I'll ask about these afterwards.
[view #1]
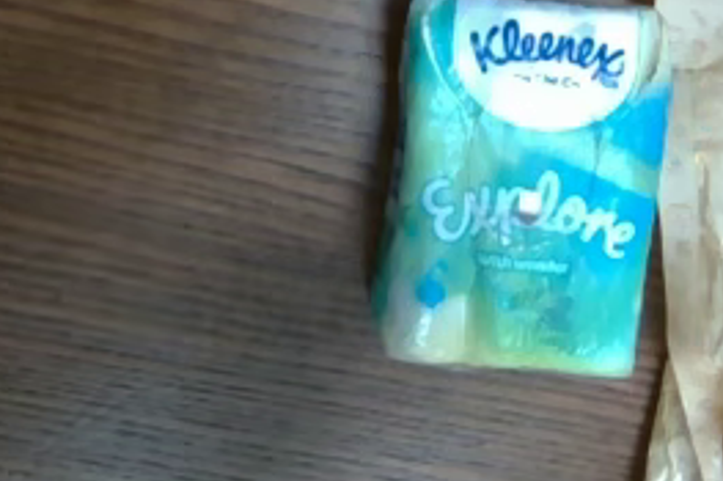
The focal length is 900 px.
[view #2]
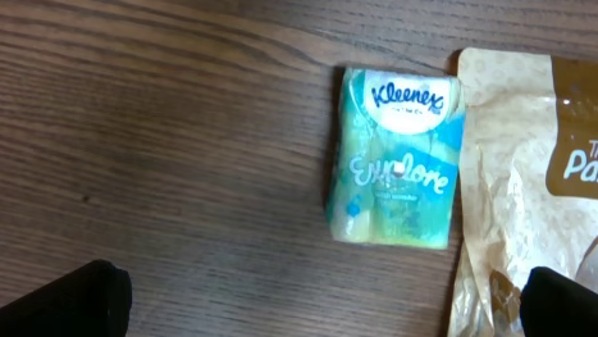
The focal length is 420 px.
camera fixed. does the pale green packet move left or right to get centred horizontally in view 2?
left
